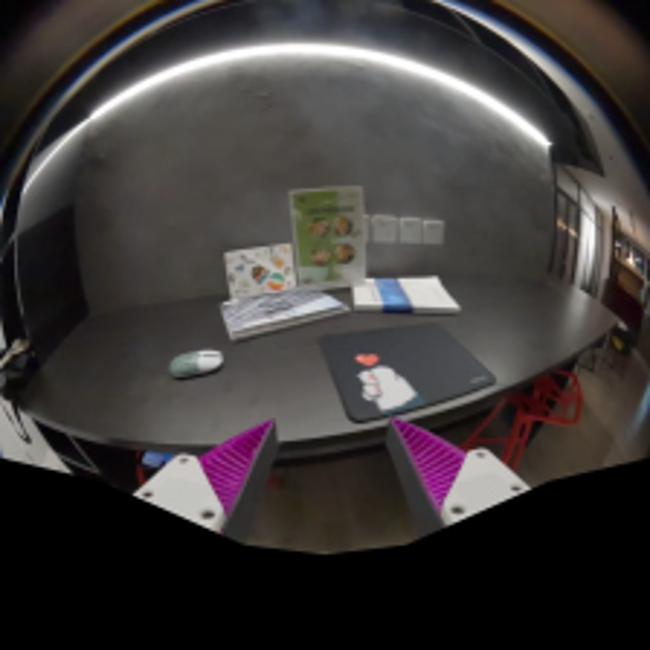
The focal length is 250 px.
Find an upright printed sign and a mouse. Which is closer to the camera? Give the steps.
Upright printed sign: at (329, 230), depth ≈ 71.0 cm
Mouse: at (195, 364), depth ≈ 41.4 cm
Compare the depths: 41.4 < 71.0
Answer: mouse
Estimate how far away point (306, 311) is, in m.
0.626
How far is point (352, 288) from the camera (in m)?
0.824
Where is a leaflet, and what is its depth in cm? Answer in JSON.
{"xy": [262, 277], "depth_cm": 76.2}
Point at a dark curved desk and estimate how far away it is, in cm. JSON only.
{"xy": [175, 407], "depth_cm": 33.9}
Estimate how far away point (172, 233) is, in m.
0.680
